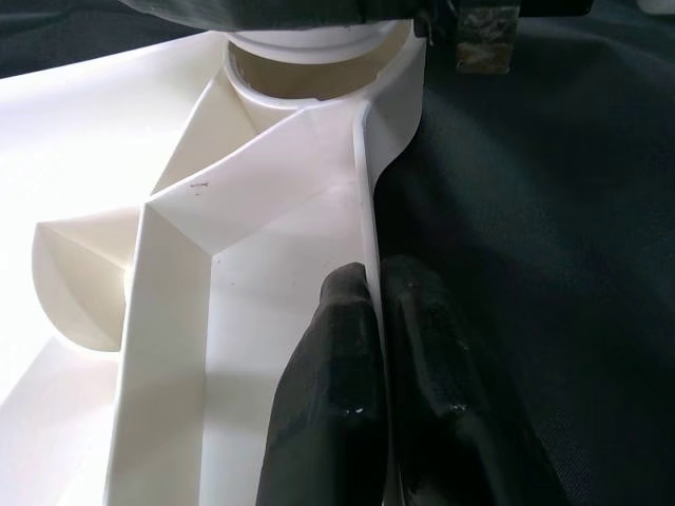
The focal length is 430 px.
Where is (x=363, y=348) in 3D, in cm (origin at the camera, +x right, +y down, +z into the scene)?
(0.3, 1.4, 6.3)

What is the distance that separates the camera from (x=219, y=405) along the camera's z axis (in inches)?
5.19

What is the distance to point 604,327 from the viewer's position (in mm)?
128

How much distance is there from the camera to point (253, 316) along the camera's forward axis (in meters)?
0.145

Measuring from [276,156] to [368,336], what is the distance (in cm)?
8.5

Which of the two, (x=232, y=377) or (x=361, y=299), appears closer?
(x=361, y=299)

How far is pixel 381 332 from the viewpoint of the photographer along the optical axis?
73mm

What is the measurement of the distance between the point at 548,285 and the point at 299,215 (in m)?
0.087

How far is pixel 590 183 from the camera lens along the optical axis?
15.1cm

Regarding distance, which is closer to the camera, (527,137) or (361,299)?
(361,299)

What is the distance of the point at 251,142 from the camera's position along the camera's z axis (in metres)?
0.129

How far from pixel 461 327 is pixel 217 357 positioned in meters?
0.098

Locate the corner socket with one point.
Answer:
(305, 64)

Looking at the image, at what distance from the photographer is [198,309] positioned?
14.7 cm

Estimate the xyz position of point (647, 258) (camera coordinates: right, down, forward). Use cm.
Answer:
(9.6, 0.2, 13.5)

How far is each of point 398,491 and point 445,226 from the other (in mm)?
105

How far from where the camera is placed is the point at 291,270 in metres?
0.148

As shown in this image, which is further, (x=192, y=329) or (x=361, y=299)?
(x=192, y=329)
